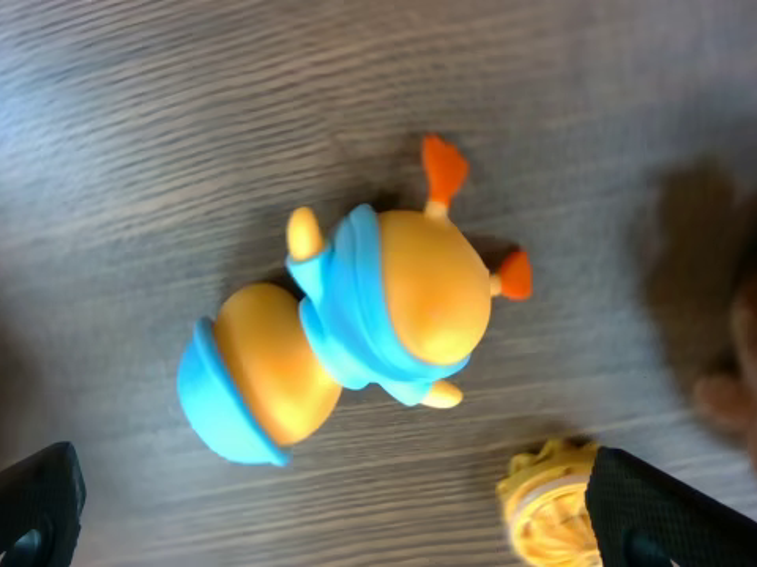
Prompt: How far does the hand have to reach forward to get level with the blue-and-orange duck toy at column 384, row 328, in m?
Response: About 0.044 m.

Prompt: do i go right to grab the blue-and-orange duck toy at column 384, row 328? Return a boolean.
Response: True

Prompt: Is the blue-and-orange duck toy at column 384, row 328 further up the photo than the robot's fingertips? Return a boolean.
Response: True.

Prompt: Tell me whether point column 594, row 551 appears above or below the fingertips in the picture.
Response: Below.

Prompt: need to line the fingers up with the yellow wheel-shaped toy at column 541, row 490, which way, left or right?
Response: Right.

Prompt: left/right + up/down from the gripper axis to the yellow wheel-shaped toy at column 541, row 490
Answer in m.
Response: 0.074 m to the right, 0.077 m down.

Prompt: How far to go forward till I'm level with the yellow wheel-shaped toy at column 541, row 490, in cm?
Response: About 6.8 cm.

